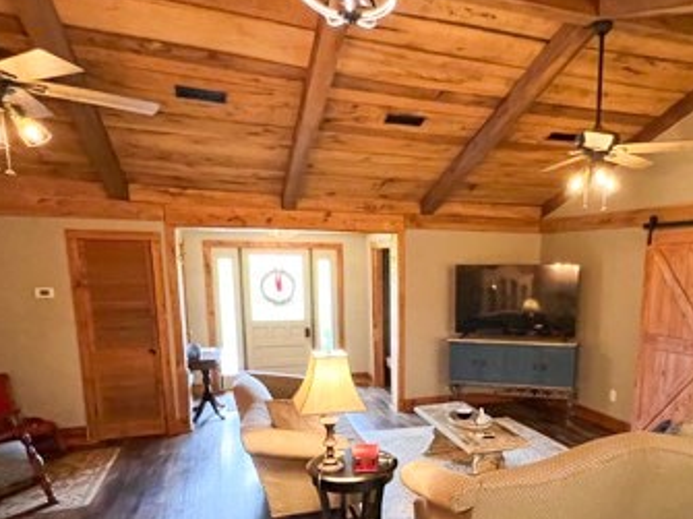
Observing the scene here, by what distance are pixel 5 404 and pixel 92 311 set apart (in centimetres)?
114

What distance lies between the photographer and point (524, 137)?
5.18 m

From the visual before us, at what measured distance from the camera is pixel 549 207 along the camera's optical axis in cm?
682

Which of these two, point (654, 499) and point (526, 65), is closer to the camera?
point (654, 499)

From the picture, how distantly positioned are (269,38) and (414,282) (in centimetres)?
353

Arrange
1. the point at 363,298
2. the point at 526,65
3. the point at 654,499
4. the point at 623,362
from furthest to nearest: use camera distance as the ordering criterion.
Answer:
1. the point at 363,298
2. the point at 623,362
3. the point at 526,65
4. the point at 654,499

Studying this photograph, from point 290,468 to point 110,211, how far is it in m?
3.63

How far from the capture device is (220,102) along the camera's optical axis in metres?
4.65

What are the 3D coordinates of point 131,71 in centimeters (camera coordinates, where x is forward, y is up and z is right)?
(429, 120, -137)

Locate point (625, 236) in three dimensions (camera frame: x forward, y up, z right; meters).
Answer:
(5.53, 0.25, 3.07)

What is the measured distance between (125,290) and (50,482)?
2.04 meters

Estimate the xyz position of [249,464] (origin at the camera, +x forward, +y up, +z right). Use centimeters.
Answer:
(502, -194, -87)

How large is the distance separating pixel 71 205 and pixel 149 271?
875 millimetres

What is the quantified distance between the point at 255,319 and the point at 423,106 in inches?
195

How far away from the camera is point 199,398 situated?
7.77 meters

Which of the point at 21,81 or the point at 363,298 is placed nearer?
the point at 21,81

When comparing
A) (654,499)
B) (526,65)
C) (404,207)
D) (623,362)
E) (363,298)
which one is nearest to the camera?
(654,499)

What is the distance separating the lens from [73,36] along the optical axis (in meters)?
3.98

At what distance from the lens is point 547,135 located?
5161mm

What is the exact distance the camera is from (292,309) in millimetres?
8694

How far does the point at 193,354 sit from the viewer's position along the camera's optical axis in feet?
22.8

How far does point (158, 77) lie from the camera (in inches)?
172

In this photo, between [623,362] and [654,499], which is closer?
[654,499]
